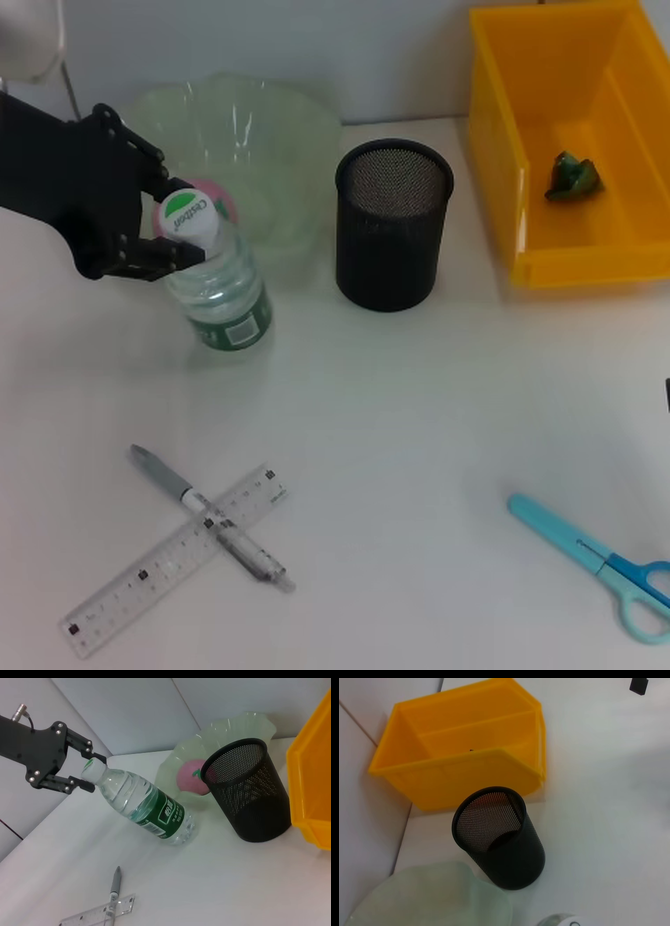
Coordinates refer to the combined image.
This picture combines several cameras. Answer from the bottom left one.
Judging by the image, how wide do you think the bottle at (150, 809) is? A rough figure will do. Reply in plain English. Best guess: 59 millimeters.
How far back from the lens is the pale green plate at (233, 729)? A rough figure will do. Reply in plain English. About 569 millimeters.
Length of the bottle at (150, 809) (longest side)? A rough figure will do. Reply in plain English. Best guess, 184 millimeters.
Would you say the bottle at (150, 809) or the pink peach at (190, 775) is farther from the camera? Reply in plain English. I think the pink peach.
